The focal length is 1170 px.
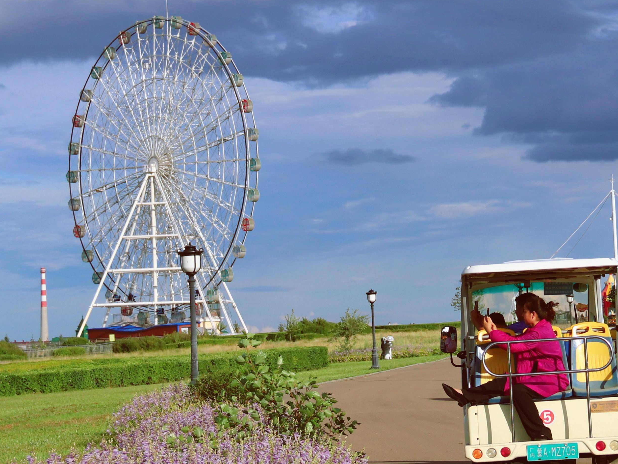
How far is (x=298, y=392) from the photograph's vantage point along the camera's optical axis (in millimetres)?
13498

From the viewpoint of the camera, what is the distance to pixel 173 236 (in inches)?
2483

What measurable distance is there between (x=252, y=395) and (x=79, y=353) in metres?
62.0

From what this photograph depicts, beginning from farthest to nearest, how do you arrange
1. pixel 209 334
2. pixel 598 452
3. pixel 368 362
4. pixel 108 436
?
pixel 209 334 → pixel 368 362 → pixel 108 436 → pixel 598 452

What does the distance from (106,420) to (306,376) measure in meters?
11.8

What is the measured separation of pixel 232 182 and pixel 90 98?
8.40m

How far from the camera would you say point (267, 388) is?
44.6 feet

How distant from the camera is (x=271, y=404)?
530 inches

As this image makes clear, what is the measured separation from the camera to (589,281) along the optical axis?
13.5 metres

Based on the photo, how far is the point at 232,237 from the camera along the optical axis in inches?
2355

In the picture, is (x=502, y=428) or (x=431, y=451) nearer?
(x=502, y=428)

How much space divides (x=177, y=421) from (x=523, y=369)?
4.13 m

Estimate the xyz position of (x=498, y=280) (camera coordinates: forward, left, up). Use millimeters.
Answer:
(13557, -2203, -571)

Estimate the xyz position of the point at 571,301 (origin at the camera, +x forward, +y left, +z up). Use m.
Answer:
(13.84, -3.12, -0.83)

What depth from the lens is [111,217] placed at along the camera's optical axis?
62711 millimetres

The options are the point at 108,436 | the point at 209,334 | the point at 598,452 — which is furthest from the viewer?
the point at 209,334

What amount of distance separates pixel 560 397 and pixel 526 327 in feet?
2.94

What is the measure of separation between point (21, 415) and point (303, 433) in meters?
19.7

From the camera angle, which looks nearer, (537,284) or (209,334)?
(537,284)

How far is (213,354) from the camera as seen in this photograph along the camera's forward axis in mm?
53373

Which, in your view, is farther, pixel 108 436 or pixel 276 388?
pixel 108 436

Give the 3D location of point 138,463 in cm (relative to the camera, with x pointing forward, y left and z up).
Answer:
(965, 134, -182)

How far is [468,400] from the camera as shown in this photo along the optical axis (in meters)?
12.0
